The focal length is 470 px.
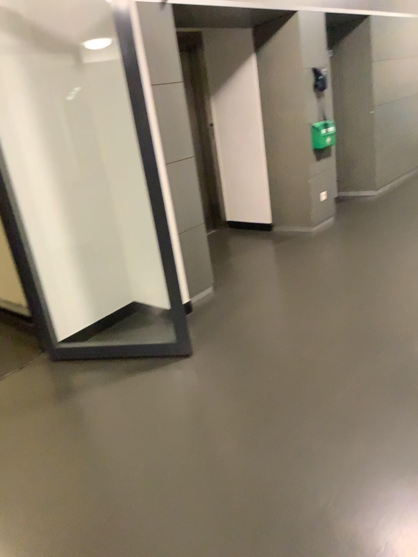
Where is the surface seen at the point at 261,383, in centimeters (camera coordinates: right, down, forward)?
(28, 59, 248)

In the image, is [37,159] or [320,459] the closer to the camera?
[320,459]

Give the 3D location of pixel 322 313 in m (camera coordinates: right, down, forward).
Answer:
(0.76, 0.27, 3.10)

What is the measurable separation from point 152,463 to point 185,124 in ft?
7.72

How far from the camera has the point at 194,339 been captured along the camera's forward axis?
120 inches

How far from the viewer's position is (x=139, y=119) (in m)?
2.61

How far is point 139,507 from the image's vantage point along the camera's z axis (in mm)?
1822

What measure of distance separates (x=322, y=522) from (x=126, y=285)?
7.48 ft

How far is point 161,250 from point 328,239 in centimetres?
228

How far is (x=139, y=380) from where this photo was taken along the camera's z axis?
8.81 feet

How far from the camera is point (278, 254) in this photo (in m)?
4.35

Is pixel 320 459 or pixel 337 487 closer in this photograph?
pixel 337 487

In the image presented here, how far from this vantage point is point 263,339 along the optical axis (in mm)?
2902

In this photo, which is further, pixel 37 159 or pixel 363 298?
pixel 363 298

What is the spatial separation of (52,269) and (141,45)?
1475 mm

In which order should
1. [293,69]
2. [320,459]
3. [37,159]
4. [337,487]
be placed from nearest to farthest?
[337,487]
[320,459]
[37,159]
[293,69]

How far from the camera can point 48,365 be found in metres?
3.02

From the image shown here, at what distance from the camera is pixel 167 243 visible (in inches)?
109

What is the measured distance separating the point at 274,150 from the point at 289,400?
3219 millimetres

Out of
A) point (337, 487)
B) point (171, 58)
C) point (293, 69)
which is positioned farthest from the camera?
point (293, 69)

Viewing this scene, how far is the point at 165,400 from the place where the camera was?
2469mm

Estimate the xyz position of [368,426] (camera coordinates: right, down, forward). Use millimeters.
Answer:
(702, 677, 2043)

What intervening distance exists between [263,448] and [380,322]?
1262mm
